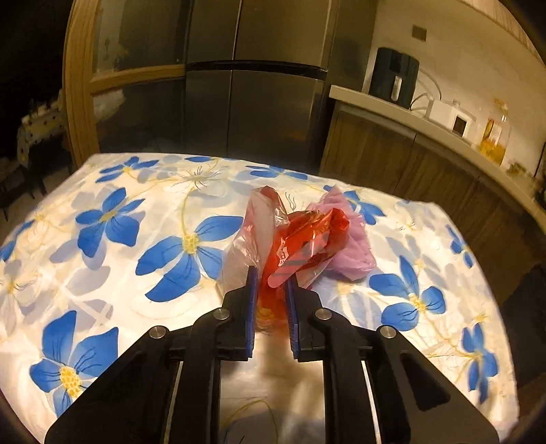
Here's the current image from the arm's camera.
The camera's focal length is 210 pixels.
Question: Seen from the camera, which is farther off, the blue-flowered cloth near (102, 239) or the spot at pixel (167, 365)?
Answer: blue-flowered cloth near (102, 239)

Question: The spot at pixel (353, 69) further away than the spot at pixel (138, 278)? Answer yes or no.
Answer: yes

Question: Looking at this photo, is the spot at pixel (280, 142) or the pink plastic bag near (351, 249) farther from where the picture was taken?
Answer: spot at pixel (280, 142)

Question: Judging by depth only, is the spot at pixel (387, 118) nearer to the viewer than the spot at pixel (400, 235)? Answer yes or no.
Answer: no

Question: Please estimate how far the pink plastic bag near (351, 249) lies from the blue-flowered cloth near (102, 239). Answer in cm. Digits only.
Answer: 23.1

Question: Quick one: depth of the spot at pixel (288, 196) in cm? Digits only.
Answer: 25.7

